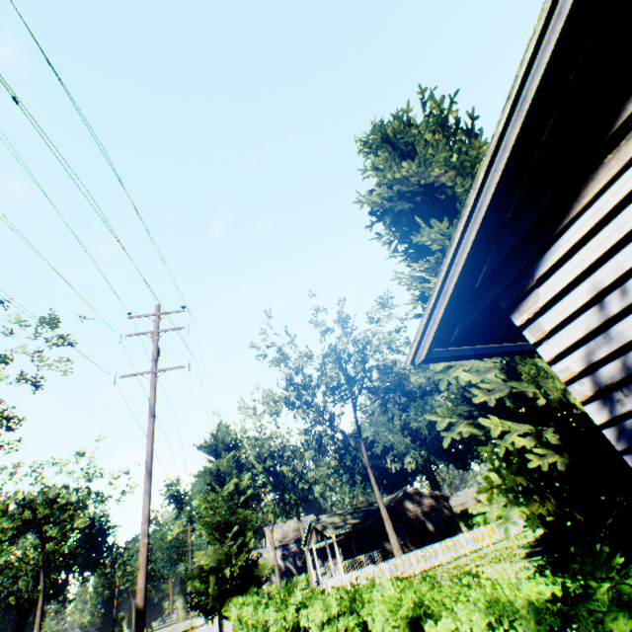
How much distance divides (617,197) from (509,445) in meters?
6.52

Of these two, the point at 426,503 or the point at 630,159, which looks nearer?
the point at 630,159

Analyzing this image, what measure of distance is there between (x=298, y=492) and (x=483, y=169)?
188 ft

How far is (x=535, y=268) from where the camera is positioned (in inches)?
136

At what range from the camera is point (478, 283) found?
4129mm

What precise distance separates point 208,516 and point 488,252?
30578 millimetres

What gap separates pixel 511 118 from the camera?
312 cm

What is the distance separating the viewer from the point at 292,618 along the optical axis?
24.2 feet

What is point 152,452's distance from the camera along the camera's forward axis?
9.12 m

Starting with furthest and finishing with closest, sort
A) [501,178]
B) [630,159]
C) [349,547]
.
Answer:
[349,547]
[501,178]
[630,159]

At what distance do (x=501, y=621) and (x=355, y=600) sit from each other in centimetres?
358

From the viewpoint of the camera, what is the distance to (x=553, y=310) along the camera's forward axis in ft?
10.8

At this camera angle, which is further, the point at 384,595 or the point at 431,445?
the point at 431,445

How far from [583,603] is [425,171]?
12.7m

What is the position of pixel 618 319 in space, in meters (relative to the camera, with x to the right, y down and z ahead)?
(2.67, 0.03, 2.79)

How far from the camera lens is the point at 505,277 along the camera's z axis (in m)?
3.78

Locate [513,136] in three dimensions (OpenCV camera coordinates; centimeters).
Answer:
(195, -176, 311)

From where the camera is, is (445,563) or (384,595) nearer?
(384,595)

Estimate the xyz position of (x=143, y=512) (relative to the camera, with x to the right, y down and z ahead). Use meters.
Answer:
(-4.47, 5.08, 8.20)

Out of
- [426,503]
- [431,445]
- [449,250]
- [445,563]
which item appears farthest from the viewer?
[431,445]

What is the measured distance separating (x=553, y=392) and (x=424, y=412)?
37.8m

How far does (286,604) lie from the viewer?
27.5 feet

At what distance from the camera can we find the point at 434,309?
4133 millimetres
